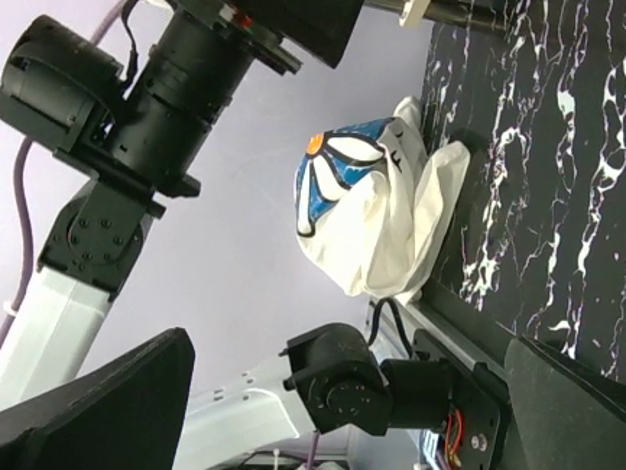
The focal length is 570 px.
The direct distance between the surface at (162, 184) and the surface at (477, 139) works out to 308 millimeters.
Ranking the surface at (78, 386) and the surface at (185, 349) by depth, the farther comes out as the surface at (185, 349).
Seen from the camera, the surface at (477, 139) lies at a depth of 535 millimeters.
